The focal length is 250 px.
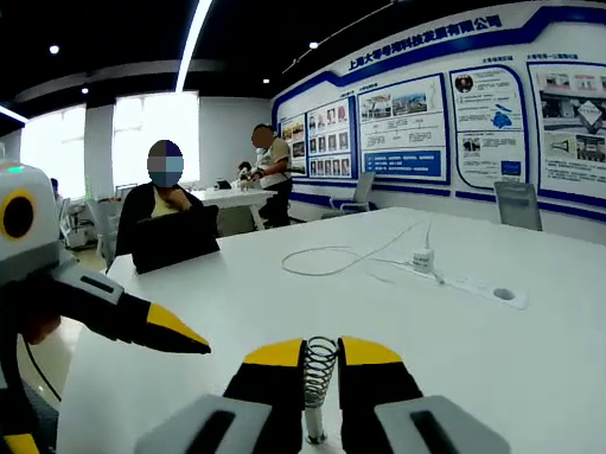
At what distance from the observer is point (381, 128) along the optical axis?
2515 millimetres

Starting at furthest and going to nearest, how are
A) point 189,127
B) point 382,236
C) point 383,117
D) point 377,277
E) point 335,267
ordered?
point 189,127 > point 383,117 > point 382,236 > point 335,267 > point 377,277

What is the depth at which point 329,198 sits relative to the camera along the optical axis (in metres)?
3.591

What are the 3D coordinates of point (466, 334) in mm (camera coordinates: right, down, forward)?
(196, 134, 235)

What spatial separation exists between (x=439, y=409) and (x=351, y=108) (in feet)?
10.620

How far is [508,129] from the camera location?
53.30 inches

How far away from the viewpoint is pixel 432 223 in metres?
0.819

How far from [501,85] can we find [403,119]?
1.101 metres

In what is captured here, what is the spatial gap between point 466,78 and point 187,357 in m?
2.455

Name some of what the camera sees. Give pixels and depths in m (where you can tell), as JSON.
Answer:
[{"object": "standing metal pin", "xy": [316, 420], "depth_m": 0.129}, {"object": "small coil spring", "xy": [319, 369]}, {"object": "laptop", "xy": [165, 223], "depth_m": 0.491}]

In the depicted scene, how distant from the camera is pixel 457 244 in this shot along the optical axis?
56.3 centimetres

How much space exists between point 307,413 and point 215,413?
0.353 feet

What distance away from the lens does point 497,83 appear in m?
1.297

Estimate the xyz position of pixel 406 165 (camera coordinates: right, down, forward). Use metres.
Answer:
(1.051, -0.634, 2.348)

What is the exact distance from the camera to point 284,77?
3.995 m

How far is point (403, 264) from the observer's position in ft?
1.546

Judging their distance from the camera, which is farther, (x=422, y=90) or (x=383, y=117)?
(x=383, y=117)

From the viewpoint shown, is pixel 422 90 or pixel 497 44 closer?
pixel 497 44
